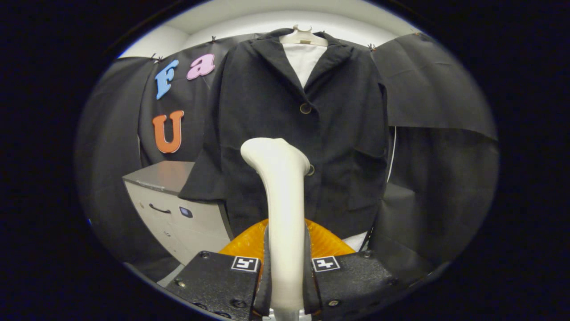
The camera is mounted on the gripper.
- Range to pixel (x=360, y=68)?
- 0.242 m
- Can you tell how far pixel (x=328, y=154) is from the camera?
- 0.254 m
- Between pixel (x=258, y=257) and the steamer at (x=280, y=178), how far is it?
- 0.079 m
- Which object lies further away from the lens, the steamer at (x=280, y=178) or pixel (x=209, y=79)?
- pixel (x=209, y=79)
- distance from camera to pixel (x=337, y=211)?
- 0.269 m
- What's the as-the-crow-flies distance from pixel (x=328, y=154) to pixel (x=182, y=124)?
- 0.837 m
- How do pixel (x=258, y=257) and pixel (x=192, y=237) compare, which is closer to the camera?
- pixel (x=258, y=257)
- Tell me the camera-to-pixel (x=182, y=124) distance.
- 0.644 m
